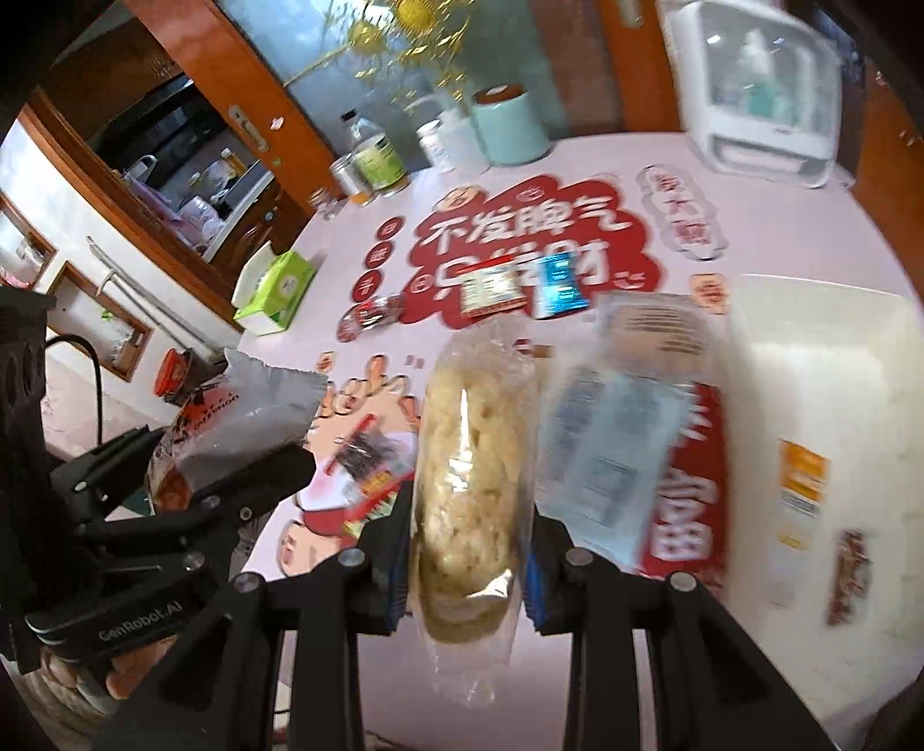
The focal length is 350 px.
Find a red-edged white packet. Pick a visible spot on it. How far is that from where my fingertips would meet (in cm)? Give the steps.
Where the fingertips would meet: pixel (465, 495), depth ~ 12.9 cm
Red-edged white packet: pixel (492, 287), depth ~ 36.9 cm
Forward = object depth - fingertip depth = 36.9 - 12.9 = 24.0 cm
Right of the fingertips ~ 3.1 cm
Down from the fingertips ~ -15.5 cm
Straight-line distance = sqrt(forward**2 + right**2 + down**2) = sqrt(24.0**2 + 3.1**2 + (-15.5)**2) = 28.7 cm
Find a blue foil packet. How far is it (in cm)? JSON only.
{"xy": [556, 296], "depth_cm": 33.9}
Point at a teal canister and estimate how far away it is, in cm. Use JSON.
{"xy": [514, 136], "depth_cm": 45.0}
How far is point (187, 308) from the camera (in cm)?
113.8
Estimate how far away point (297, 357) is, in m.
0.47
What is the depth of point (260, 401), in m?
0.12
